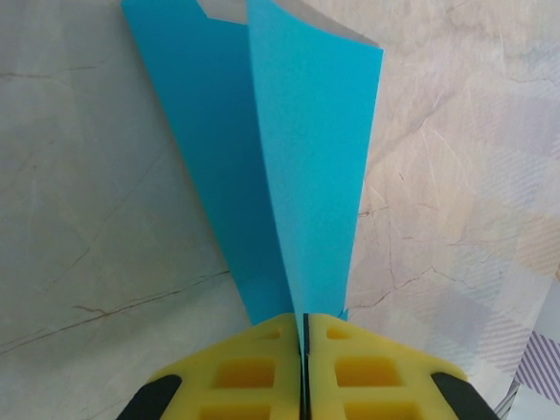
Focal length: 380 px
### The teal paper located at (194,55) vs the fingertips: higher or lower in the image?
Higher.

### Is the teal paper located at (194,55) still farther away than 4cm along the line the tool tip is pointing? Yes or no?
No.

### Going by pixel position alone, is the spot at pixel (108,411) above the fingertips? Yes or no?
No.

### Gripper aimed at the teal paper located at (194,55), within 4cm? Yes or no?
No.

